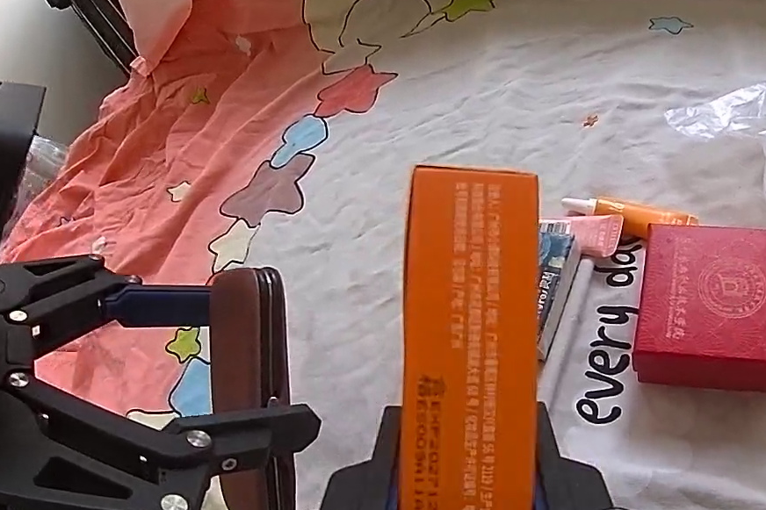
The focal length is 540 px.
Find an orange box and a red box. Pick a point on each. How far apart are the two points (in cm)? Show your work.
Orange box: at (472, 221), depth ≈ 9.2 cm
Red box: at (716, 324), depth ≈ 20.2 cm
Offset in the image plane ≈ 10.5 cm
Depth offset = 20.2 - 9.2 = 11.0 cm
Distance = sqrt(offset in the image plane^2 + depth offset^2) = sqrt(10.5^2 + 11.0^2) = 15.2 cm
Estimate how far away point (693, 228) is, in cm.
23.1
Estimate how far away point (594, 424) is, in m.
0.23
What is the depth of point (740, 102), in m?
0.30
